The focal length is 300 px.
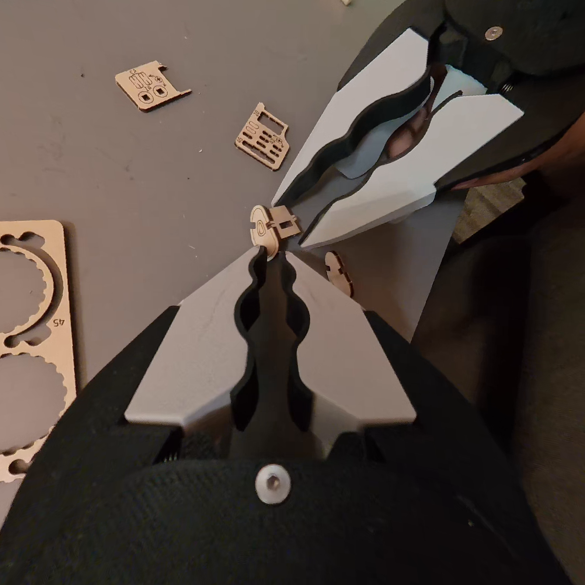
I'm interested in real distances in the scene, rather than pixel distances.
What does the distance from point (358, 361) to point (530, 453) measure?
0.125 m

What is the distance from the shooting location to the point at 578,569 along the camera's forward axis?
0.118 meters

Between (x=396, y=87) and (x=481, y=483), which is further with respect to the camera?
(x=396, y=87)

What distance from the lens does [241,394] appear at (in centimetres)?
7.1

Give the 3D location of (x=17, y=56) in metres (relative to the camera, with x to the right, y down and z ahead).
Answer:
(-0.127, -0.109, 0.126)

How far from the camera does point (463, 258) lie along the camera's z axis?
240mm

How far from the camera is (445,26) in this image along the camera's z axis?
13.5 centimetres

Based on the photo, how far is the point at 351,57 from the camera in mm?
222

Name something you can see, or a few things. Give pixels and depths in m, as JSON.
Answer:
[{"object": "small round wooden disc", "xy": [261, 230], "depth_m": 0.151}, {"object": "grey table", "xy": [77, 165], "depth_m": 0.128}]

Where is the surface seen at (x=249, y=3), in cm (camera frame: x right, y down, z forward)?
(-3.0, -19.5, 19.2)

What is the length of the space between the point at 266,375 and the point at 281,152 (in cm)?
12.7

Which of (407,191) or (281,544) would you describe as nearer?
(281,544)

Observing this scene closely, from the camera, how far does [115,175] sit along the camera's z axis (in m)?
0.134

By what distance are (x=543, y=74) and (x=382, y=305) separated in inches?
4.74

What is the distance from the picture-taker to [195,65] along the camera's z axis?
0.540ft

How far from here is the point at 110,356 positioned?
119 millimetres

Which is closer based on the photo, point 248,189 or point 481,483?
point 481,483

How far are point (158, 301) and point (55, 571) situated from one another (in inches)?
3.97
